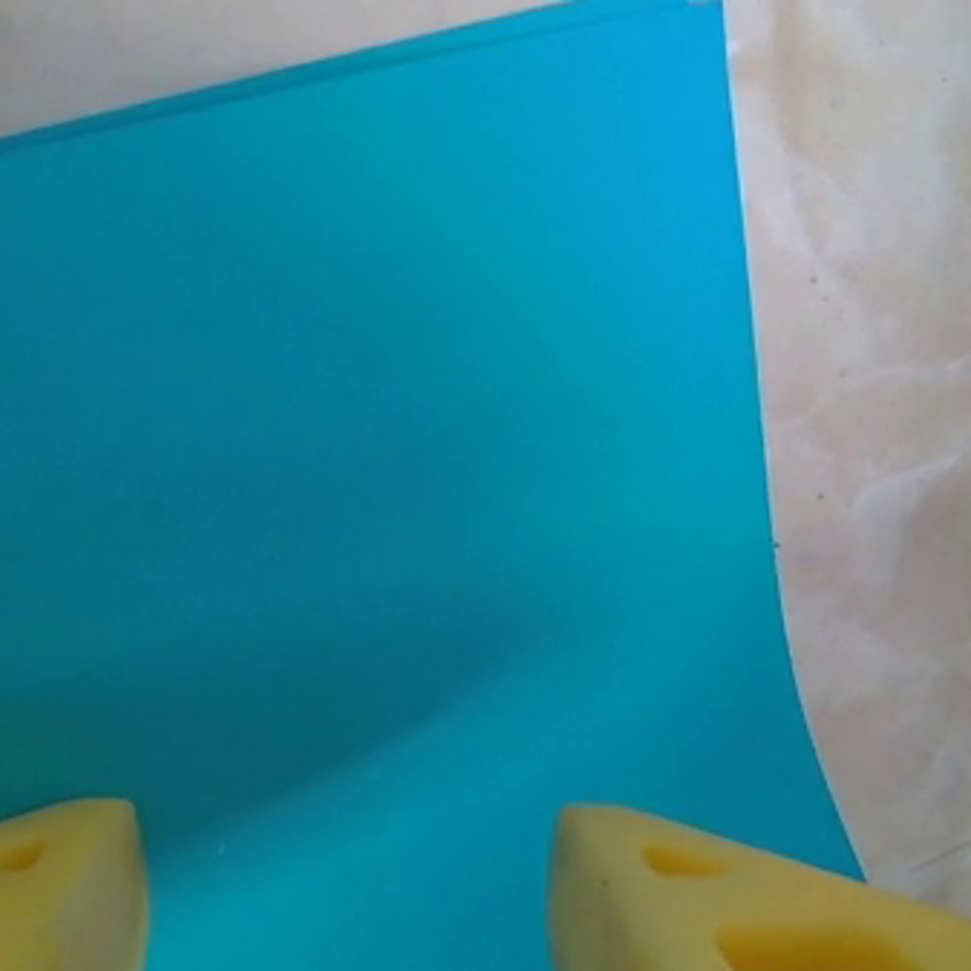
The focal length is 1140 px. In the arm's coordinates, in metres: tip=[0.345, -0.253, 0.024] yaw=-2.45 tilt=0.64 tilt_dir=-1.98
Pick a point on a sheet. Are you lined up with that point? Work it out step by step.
Sheet: at (266, 433)
Where the gripper would land, going straight down: (283, 805)
Offset right in the image ≈ -0.002 m
Offset up in the image ≈ 0.034 m
Image right, in the arm's axes = (cos(yaw), sin(yaw)) = (cos(-2.45), sin(-2.45)) = (-0.770, -0.638)
Image up, in the arm's axes = (-sin(yaw), cos(yaw)) = (0.638, -0.770)
Move = offset right × image right + offset up × image up = -0.002 × (-0.770, -0.638) + 0.034 × (0.638, -0.770) = (0.023, -0.025) m
Goal = tip + move = (0.345, -0.253) + (0.023, -0.025) = (0.368, -0.278) m
Distance to move = √(0.023² + (-0.025)²) = 0.034 m
Lined up (within 0.02 m)? 0.034 ≥ 0.02, so no
